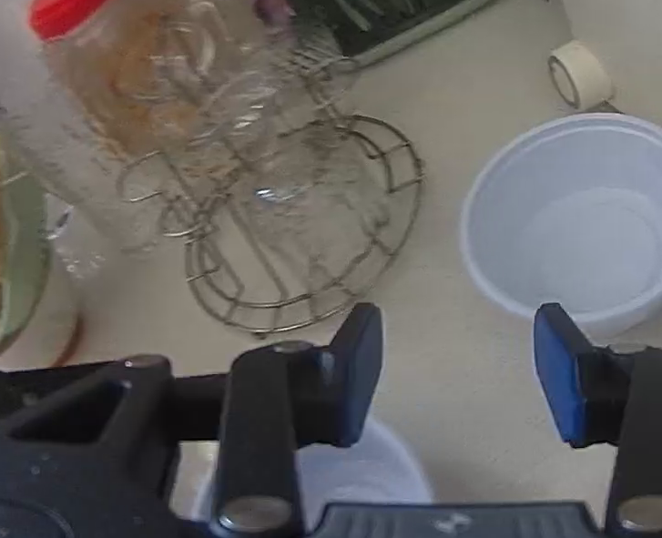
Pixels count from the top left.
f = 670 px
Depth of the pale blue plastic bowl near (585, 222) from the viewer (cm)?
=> The range from the camera to the pale blue plastic bowl near (585, 222) is 33.1 cm.
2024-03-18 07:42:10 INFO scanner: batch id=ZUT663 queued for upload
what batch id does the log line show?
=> the batch id is ZUT663.
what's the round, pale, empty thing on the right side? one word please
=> bowl
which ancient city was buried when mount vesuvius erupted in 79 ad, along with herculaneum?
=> pompeii
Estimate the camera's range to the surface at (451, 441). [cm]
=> The camera is separated from the surface at (451, 441) by 30.9 cm.
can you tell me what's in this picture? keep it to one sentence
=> a black gripper is held over a light-coloured surface with a couple of pale plastic bowls, a round wire rack, a roll of tape and a clear container with a red lid.
